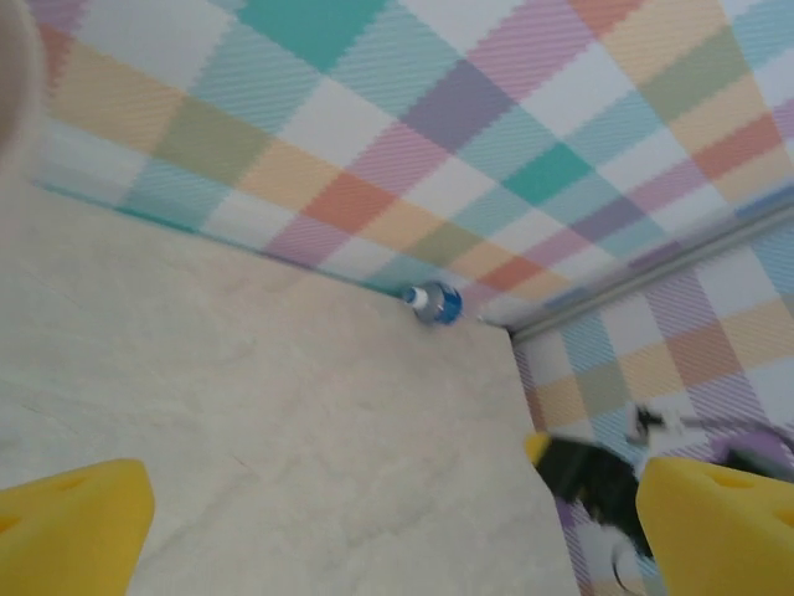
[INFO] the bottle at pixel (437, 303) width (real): 67 millimeters
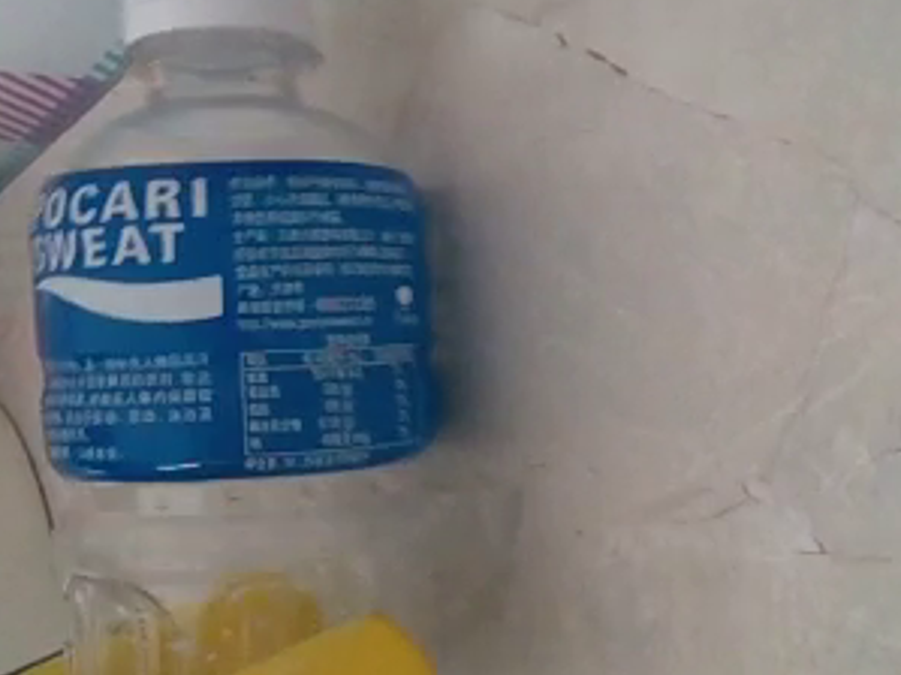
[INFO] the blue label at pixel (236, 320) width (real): 60 millimeters
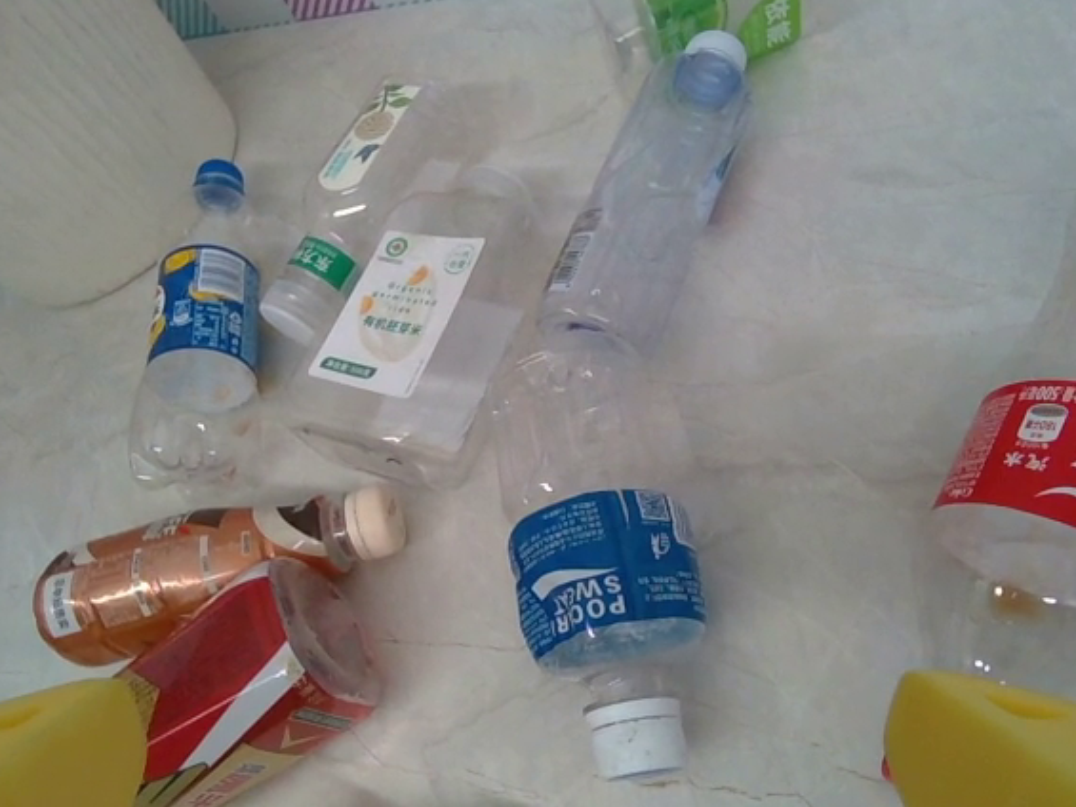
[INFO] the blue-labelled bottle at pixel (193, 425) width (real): 54 millimeters
